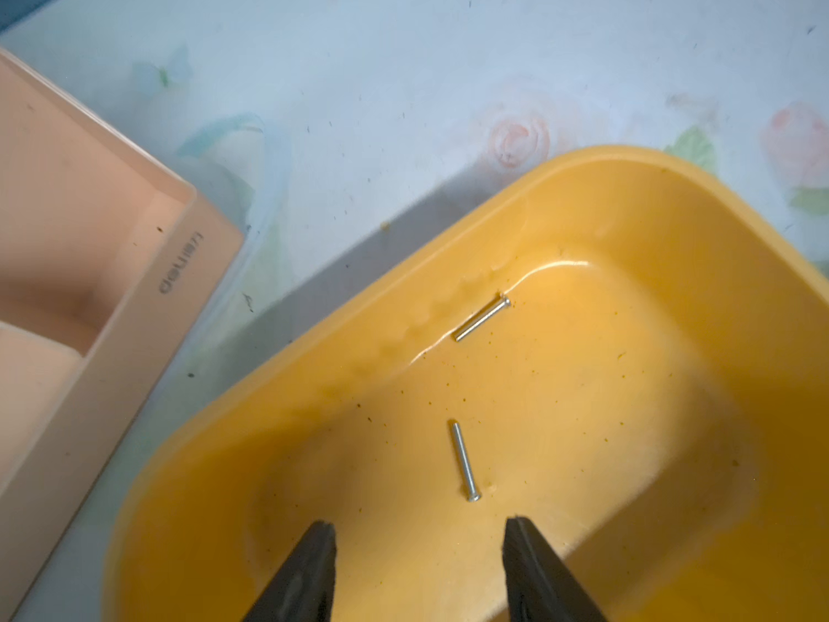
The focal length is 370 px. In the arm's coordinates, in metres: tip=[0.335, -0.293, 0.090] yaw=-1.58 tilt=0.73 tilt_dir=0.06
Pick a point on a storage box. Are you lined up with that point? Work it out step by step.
Storage box: pixel (619, 158)
Going straight down, the gripper lands at: (433, 475)
Gap right in the image ~ 0.071 m
Gap up in the image ~ 0.108 m
Image right, in the arm's axes = (cos(yaw), sin(yaw)) = (cos(-1.58), sin(-1.58)) = (-0.009, -1.000)
Image up, in the arm's axes = (-sin(yaw), cos(yaw)) = (1.000, -0.009)
Move = gap right * image right + gap up * image up = 0.071 * (-0.009, -1.000) + 0.108 * (1.000, -0.009) = (0.107, -0.072) m
New position = tip + move = (0.335, -0.293) + (0.107, -0.072) = (0.442, -0.365) m
Length of the move = sqrt(0.107**2 + (-0.072)**2) = 0.129 m
Lined up (within 0.02 m)? 0.129 >= 0.02, so no
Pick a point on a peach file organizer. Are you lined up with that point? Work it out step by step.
Peach file organizer: pixel (46, 217)
Going straight down, the gripper lands at: (433, 475)
Gap right in the image ~ -0.172 m
Gap up in the image ~ 0.106 m
Image right, in the arm's axes = (cos(yaw), sin(yaw)) = (cos(-1.58), sin(-1.58)) = (-0.009, -1.000)
Image up, in the arm's axes = (-sin(yaw), cos(yaw)) = (1.000, -0.009)
Move = gap right * image right + gap up * image up = -0.172 * (-0.009, -1.000) + 0.106 * (1.000, -0.009) = (0.108, 0.171) m
New position = tip + move = (0.335, -0.293) + (0.108, 0.171) = (0.443, -0.122) m
Length of the move = sqrt(0.108**2 + 0.171**2) = 0.202 m
Lined up (within 0.02 m)? 0.202 >= 0.02, so no
